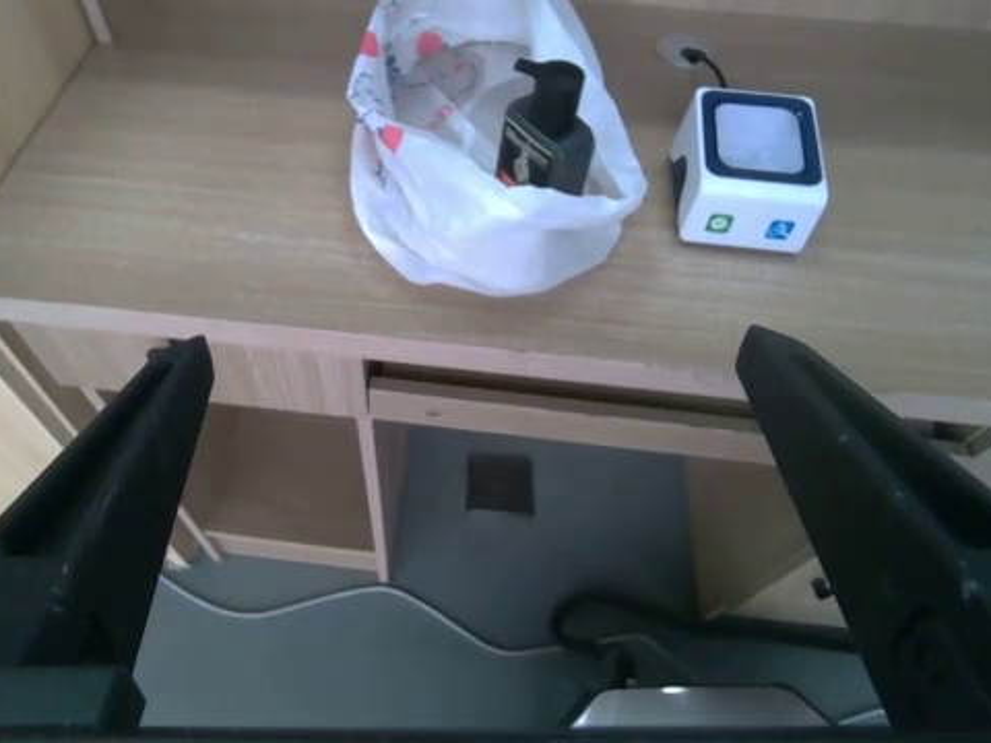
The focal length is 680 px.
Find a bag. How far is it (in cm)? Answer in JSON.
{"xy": [488, 238], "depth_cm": 43.1}
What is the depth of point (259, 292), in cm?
49.6
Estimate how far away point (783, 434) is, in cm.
11.7
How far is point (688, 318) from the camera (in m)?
0.496
